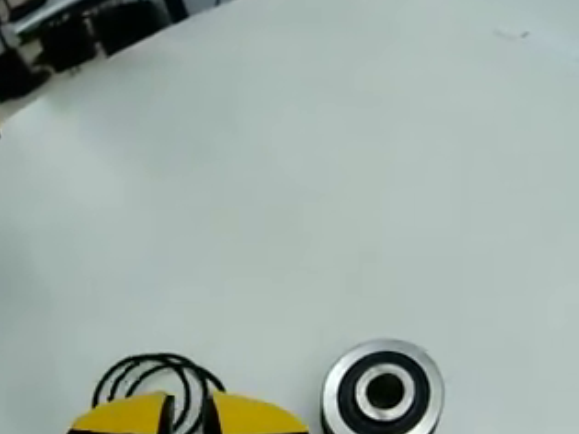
Query: Depth of the surface at 111,8 minus depth of the surface at 383,366?
Result: ~1957mm
Query: In this picture, how far from the camera is the surface at 340,76?
Result: ~314mm
Query: Quick one: depth of the surface at 326,390?
Result: ~121mm
Query: Which is the more distant of the surface at 239,370 and the surface at 153,296?
Result: the surface at 153,296
Query: The surface at 340,76 to the surface at 239,370, how far?
Result: ~253mm
Query: depth of the surface at 431,68
Result: ~308mm
